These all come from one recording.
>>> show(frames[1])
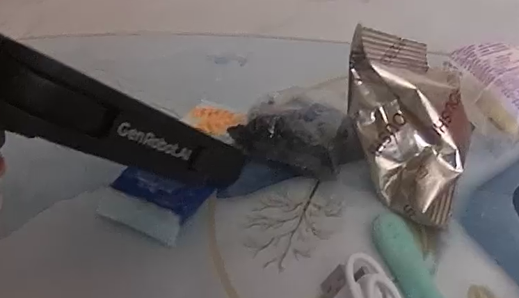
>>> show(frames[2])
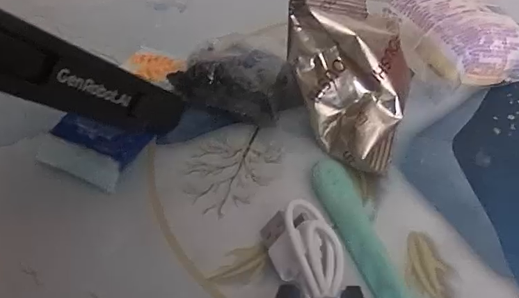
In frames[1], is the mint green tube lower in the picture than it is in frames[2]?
yes

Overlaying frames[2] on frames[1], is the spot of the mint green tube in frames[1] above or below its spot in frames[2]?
below

